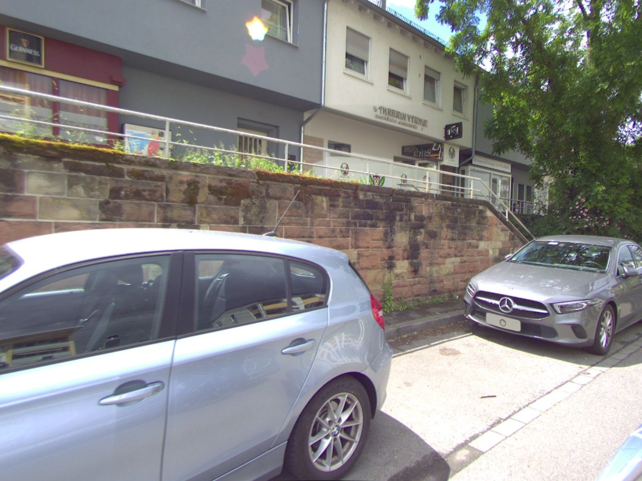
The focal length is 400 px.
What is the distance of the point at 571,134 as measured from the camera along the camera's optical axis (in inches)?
481

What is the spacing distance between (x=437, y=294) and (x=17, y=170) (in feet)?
20.4

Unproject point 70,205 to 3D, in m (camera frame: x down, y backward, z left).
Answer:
(-0.30, -3.58, 2.24)

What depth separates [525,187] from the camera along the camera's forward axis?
21.8m

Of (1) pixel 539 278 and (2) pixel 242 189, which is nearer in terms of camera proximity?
(2) pixel 242 189

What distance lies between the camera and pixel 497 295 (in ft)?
18.1

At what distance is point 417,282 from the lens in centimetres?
678

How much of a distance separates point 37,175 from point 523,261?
6255 mm

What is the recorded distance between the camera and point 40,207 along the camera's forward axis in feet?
11.4

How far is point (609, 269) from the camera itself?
17.8ft

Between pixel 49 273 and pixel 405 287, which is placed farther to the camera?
pixel 405 287

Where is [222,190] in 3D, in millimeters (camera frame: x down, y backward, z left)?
(-543, -4460, 1098)

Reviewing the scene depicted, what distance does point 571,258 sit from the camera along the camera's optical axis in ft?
22.6

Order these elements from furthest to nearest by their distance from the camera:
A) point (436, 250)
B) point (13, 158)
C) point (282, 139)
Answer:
point (436, 250) → point (282, 139) → point (13, 158)

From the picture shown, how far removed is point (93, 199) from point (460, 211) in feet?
20.0

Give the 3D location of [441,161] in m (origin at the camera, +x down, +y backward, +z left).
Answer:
(-2.98, -15.54, -4.74)

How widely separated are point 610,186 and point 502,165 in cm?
789

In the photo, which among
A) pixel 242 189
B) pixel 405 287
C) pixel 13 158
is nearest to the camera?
pixel 13 158

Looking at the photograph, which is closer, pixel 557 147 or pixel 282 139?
pixel 282 139

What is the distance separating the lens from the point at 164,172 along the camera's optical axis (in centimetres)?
407

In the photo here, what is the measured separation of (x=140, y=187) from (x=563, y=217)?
41.3ft

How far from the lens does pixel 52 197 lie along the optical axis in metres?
3.51

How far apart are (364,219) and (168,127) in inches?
117
